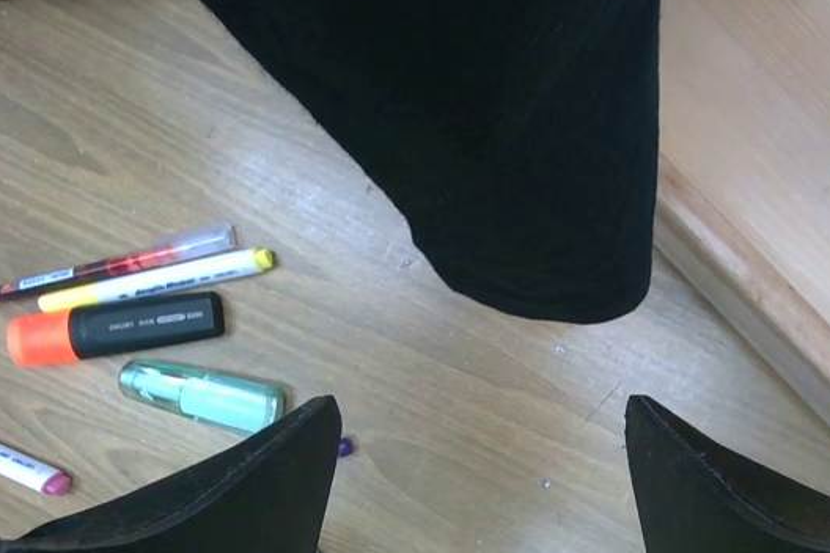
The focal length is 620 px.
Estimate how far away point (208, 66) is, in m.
0.328
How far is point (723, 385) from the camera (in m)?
0.311
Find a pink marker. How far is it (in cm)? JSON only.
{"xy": [22, 468], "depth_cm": 31.5}
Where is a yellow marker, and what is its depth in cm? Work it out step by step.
Location: (242, 263)
Opposite edges: (39, 309), (272, 256)
Span in the image = sqrt((272 - 39)**2 + (309 - 256)**2) = 239 px
Actual span ~ 12.6 cm
Depth = focal length * actual span / span in the image = 620 * 12.6 / 239 = 32.7 cm
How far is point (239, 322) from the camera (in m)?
0.322
